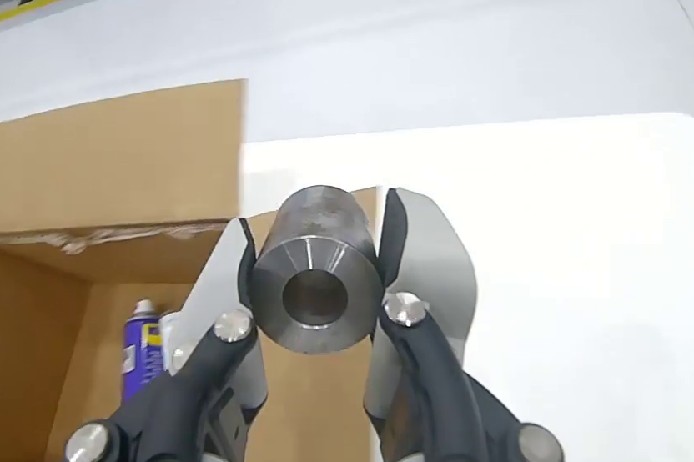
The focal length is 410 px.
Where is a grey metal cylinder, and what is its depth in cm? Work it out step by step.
Pixel: (314, 285)
Edges: (252, 284), (375, 258)
Apparent size = sqrt((375 - 252)^2 + (284 - 258)^2) = 126 px
True size ≈ 3.3 cm
Depth = focal length * true size / apparent size = 410 * 3.3 / 126 = 10.7 cm
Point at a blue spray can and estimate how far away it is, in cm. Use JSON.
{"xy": [144, 361], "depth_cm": 42.0}
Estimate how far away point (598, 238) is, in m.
0.388
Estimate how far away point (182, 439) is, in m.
0.065
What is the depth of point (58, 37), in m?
2.008
